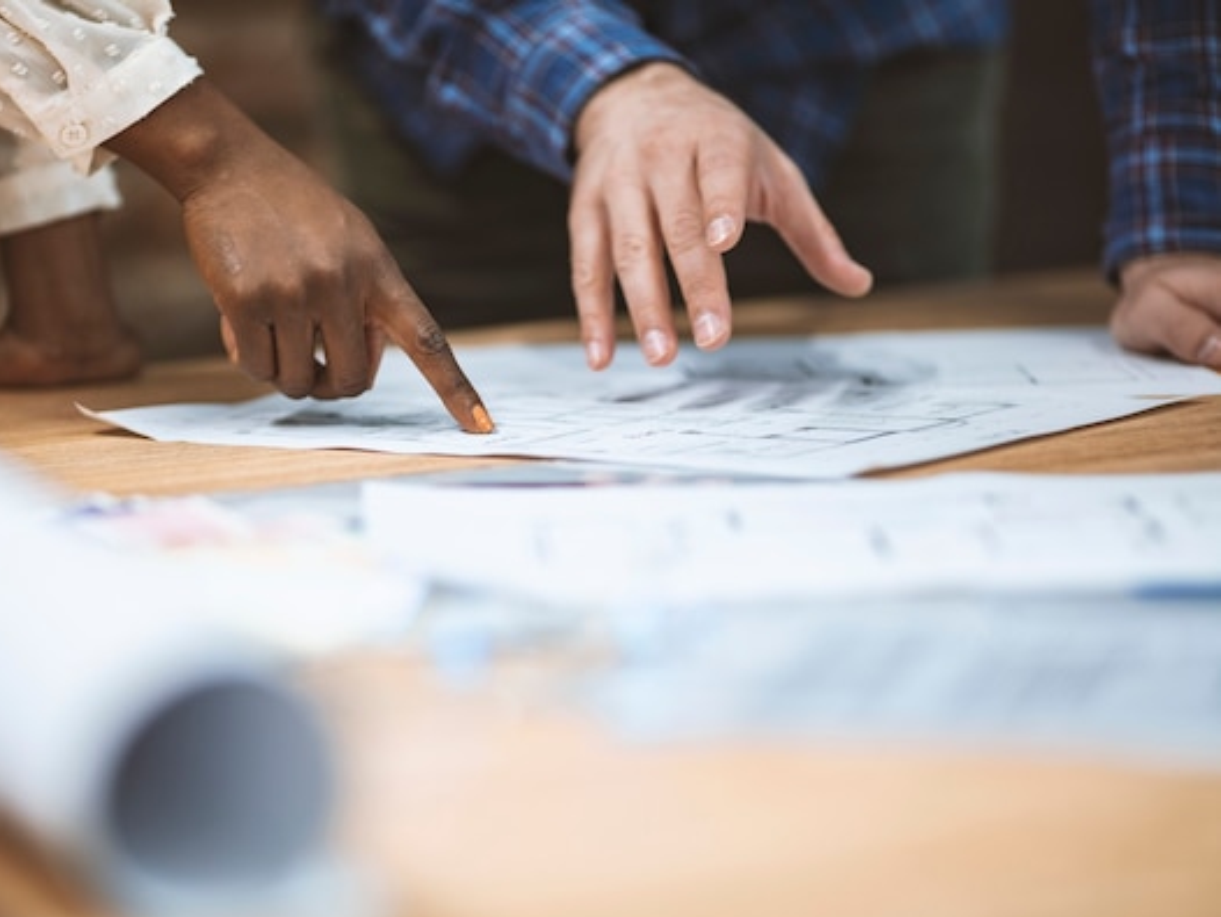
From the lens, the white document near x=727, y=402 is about 4.8 feet away.
